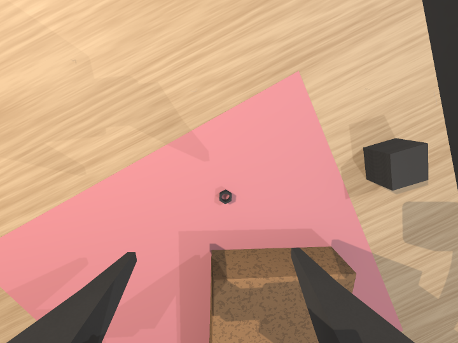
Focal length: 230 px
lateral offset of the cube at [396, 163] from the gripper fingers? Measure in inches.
Close to 5.2 inches to the right.

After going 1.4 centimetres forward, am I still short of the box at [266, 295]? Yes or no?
Yes

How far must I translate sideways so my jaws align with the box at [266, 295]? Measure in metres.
0.037 metres to the right, roughly.

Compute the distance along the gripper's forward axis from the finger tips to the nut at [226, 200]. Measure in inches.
Approx. 2.5 inches.

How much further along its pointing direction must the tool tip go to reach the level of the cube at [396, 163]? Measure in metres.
It's 0.051 metres.

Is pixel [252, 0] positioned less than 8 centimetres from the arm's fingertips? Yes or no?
No

